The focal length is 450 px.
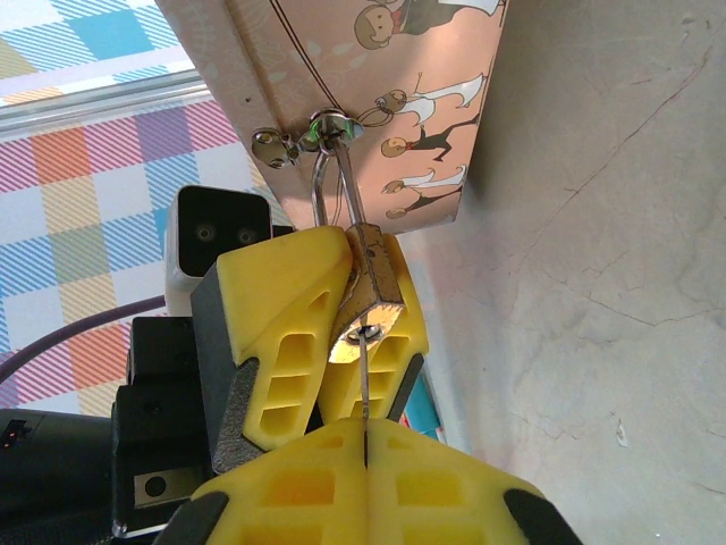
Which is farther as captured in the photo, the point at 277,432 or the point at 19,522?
the point at 19,522

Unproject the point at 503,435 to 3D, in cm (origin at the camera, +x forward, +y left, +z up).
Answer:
(29.8, -9.8, -10.8)

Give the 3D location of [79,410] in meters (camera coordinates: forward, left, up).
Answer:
(0.708, 0.445, -0.219)

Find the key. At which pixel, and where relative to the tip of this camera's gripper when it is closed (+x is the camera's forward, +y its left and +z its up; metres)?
(364,392), offset (0.032, 0.000, 0.002)

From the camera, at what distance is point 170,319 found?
0.161 meters

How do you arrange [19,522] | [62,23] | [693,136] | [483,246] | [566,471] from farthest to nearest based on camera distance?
[62,23], [483,246], [566,471], [19,522], [693,136]

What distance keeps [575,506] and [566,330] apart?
9.8 centimetres

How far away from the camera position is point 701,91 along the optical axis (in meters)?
0.102

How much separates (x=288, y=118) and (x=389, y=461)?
0.355 ft

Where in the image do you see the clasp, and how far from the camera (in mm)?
[323,134], 146 mm

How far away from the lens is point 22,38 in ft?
2.001

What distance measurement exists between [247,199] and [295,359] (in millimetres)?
106

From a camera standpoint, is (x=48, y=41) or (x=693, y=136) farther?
(x=48, y=41)

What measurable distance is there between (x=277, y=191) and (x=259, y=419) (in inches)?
3.68

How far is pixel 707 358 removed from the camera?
11.8cm

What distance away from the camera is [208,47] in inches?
4.42

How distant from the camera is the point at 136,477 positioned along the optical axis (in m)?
0.134

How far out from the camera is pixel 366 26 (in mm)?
115

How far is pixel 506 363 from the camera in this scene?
0.857ft
